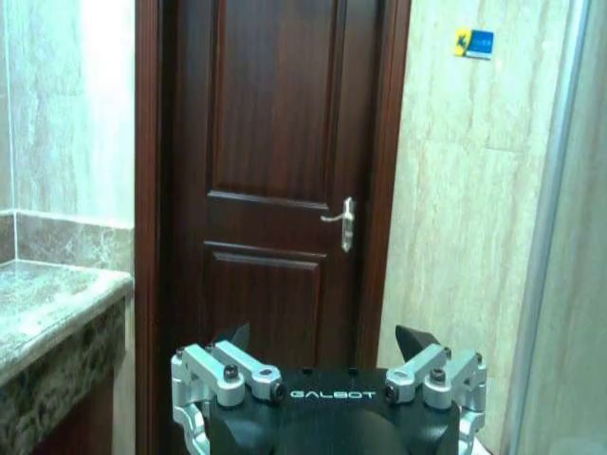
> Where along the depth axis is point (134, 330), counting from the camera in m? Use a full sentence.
In camera coordinates, point (134, 330) has a depth of 1.01 m.
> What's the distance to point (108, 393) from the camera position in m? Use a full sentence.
From the lens, point (108, 393) is about 1.01 m away.
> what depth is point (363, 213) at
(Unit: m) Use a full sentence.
Point (363, 213) lies at roughly 1.05 m from the camera.
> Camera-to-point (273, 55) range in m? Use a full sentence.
Along the camera's viewing axis, point (273, 55) is 1.05 m out.
